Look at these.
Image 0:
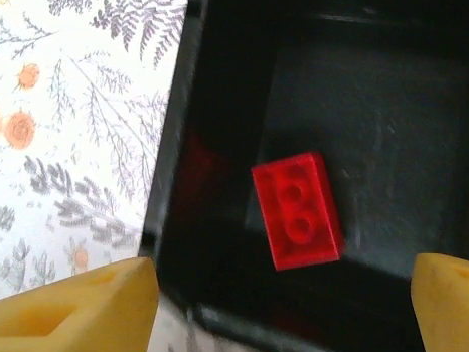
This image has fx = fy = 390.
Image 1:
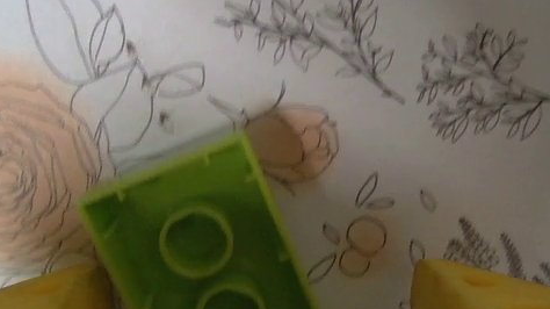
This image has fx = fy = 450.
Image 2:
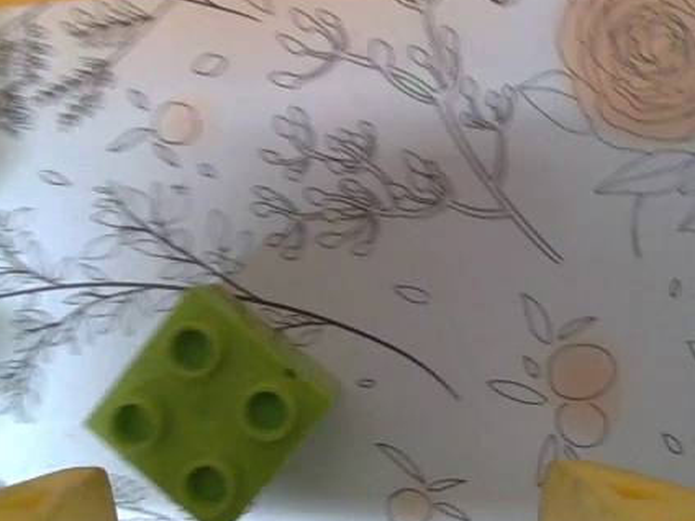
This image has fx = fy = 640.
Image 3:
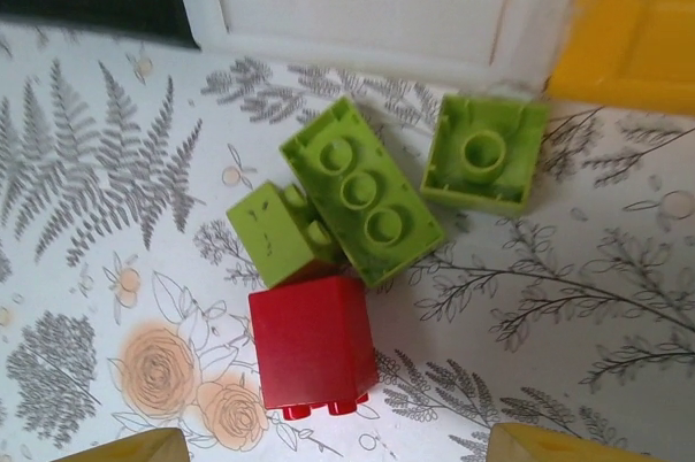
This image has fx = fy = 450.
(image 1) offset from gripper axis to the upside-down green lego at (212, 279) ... left 1.0 cm, up 0.5 cm
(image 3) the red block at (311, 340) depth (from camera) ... 14.0 cm
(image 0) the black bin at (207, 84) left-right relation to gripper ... left
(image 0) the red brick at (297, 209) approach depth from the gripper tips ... 8.2 cm
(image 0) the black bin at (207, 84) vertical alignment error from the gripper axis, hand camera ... up 2.0 cm
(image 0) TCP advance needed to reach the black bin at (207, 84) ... 7.7 cm
